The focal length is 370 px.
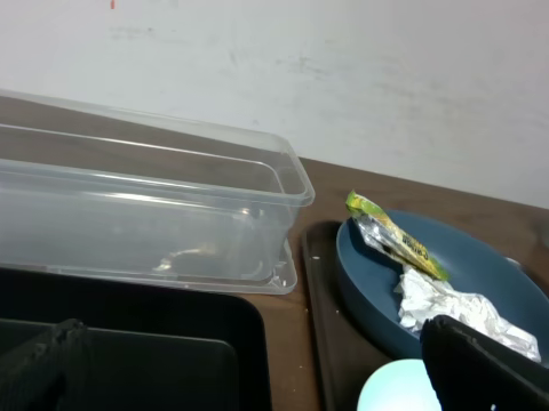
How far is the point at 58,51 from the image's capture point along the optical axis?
51.8 cm

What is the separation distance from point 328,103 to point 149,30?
28.1 cm

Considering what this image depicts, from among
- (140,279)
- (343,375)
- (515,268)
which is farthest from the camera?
(515,268)

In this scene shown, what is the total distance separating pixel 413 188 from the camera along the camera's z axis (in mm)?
624

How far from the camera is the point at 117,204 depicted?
0.27 metres

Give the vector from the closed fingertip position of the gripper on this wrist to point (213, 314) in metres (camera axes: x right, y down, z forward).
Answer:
(-0.040, 0.047, 0.179)

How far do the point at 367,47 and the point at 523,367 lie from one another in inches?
21.23

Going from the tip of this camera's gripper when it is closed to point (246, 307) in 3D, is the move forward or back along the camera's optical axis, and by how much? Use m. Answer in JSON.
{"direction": "forward", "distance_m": 0.172}

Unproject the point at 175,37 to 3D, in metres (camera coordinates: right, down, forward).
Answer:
(-0.140, -0.239, 0.517)

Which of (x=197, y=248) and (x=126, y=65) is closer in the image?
(x=197, y=248)

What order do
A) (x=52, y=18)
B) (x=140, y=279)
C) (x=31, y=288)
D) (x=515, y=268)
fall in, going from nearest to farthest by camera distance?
(x=31, y=288) → (x=140, y=279) → (x=515, y=268) → (x=52, y=18)

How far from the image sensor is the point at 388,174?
25.26 inches

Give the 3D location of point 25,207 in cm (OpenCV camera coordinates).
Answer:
(-17.9, 0.1, 25.7)

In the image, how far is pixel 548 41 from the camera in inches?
21.33

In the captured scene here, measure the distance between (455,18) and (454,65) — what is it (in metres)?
0.06

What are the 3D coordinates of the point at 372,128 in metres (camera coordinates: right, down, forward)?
(0.154, -0.123, 0.598)

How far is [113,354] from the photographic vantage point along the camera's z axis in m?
0.25

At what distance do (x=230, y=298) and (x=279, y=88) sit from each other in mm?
382

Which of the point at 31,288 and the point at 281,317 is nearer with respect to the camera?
the point at 31,288

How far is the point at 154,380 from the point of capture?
0.24m

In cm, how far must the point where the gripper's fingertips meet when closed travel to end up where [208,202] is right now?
19.2

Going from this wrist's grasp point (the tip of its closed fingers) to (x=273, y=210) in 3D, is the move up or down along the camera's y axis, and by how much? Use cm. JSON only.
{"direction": "up", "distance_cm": 3.0}

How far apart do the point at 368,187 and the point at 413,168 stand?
0.11m

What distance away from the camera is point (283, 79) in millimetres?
554

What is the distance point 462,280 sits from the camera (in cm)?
40.3

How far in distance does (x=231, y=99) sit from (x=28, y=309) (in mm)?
409

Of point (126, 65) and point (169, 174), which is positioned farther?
point (126, 65)
